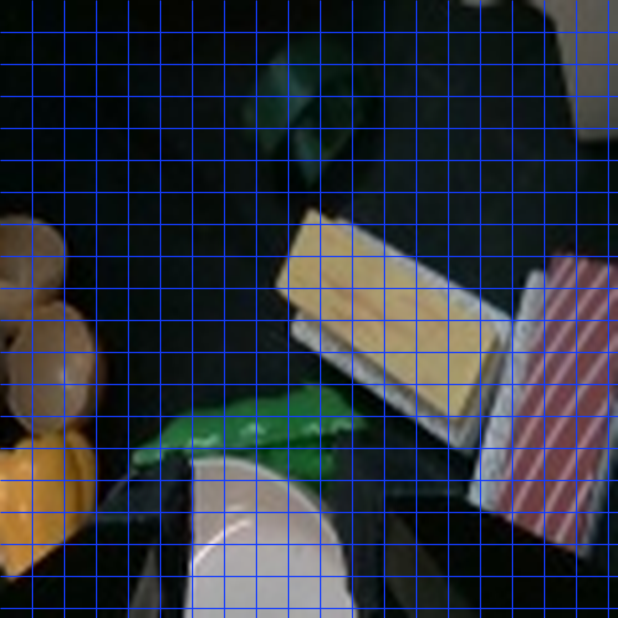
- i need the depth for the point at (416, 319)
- 11.0 inches
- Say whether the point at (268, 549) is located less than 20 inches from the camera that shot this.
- Yes
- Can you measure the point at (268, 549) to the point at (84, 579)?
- 6.9 inches
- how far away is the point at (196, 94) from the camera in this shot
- 15.2 inches
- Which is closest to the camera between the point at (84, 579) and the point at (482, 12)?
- The point at (84, 579)
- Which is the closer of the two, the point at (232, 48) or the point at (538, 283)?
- The point at (538, 283)
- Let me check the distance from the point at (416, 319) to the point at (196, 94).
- 6.3 inches
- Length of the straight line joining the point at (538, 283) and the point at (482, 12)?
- 4.0 inches
